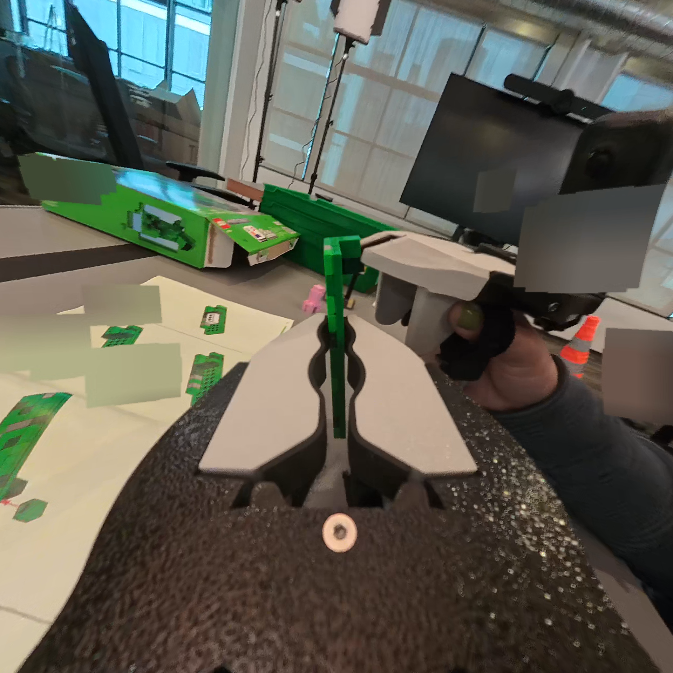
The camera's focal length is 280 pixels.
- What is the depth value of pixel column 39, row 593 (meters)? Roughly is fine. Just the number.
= 0.10
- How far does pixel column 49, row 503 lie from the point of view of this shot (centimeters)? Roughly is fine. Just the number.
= 12
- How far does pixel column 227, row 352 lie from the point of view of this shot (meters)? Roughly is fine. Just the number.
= 0.27
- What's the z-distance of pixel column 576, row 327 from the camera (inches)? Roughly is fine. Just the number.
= 135
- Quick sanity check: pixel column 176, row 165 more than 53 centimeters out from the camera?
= Yes
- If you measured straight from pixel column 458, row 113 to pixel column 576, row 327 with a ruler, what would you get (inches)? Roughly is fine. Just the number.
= 111
